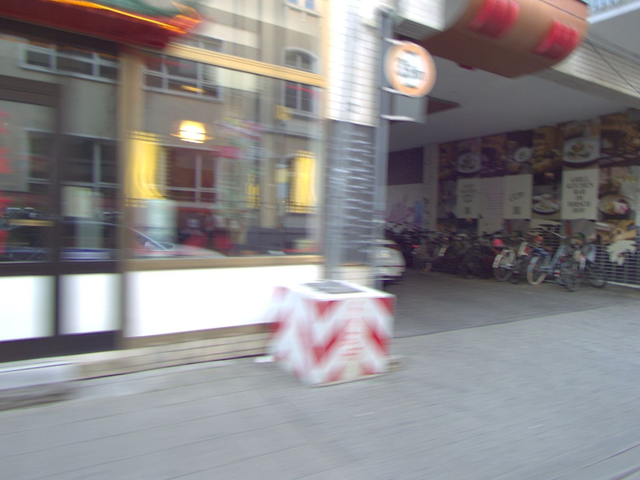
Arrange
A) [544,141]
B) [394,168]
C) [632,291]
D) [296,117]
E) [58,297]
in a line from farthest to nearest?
[394,168], [544,141], [632,291], [296,117], [58,297]

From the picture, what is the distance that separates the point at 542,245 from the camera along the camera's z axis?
1061 centimetres

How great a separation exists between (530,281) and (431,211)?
5236 mm

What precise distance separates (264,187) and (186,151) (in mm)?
2359

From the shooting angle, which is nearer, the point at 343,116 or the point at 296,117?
the point at 343,116

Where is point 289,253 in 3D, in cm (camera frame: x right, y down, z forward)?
(-33, 14, 480)

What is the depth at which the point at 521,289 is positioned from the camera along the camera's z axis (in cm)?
929

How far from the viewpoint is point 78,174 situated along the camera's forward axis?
15.3 ft

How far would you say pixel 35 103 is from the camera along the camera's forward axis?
11.3 feet

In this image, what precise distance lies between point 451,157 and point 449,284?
250 inches

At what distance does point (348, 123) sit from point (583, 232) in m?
8.92

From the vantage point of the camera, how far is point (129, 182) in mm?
3806

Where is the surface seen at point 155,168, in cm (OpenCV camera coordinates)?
(-164, -68, 434)

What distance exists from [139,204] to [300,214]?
1845 mm

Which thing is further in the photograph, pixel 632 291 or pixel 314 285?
pixel 632 291

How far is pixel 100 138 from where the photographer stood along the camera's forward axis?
462cm

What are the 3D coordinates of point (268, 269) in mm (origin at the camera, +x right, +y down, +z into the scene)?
(-539, 296, 4621)

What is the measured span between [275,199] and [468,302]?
3663 millimetres

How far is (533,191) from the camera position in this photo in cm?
1242

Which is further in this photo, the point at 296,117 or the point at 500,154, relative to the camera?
the point at 500,154

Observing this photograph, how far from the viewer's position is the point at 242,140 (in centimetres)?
444

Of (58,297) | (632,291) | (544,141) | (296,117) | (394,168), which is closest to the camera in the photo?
(58,297)

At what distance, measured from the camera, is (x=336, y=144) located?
4.18m
